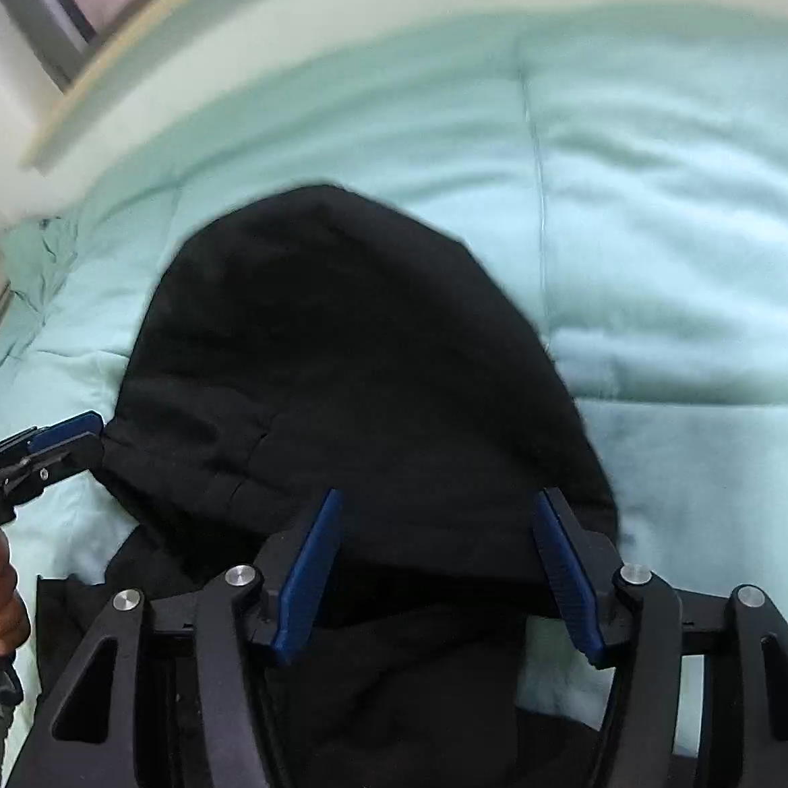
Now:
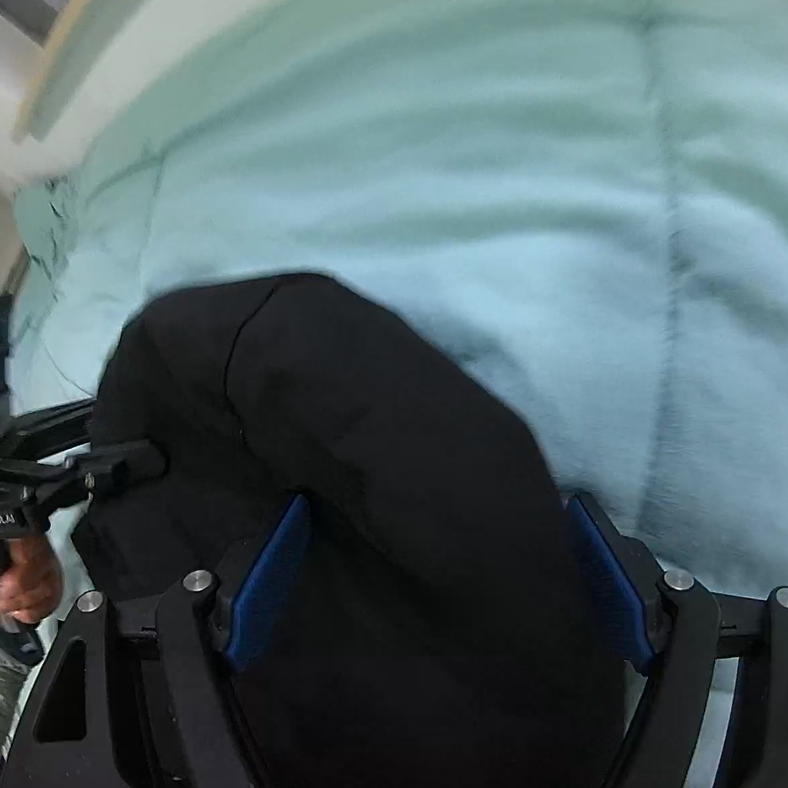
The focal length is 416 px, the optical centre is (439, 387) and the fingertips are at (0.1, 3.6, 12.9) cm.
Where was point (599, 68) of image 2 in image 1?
[495, 101]
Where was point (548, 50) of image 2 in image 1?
[463, 92]
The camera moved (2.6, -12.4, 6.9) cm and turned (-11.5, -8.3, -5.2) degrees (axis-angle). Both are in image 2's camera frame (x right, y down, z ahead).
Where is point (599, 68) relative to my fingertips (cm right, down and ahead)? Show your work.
In image 1: (495, 101)
Lens distortion: too large to triangulate
Depth ≈ 15.5 cm
Right of the camera ≈ 8.3 cm
Down from the camera ≈ -16.5 cm
From the fingertips = (right, down, depth) - fingertips = (8.3, -16.5, 15.5) - (0.1, 3.6, 12.9) = (8.2, -20.1, 2.6) cm
Would the fingertips close on that exact spot? no
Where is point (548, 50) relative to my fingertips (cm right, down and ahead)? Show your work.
In image 1: (463, 92)
Lens distortion: too large to triangulate
Depth ≈ 16.6 cm
Right of the camera ≈ 6.0 cm
Down from the camera ≈ -18.5 cm
From the fingertips = (right, down, depth) - fingertips = (6.0, -18.5, 16.6) - (0.1, 3.6, 12.9) = (5.9, -22.1, 3.7) cm
Would the fingertips close on that exact spot? no
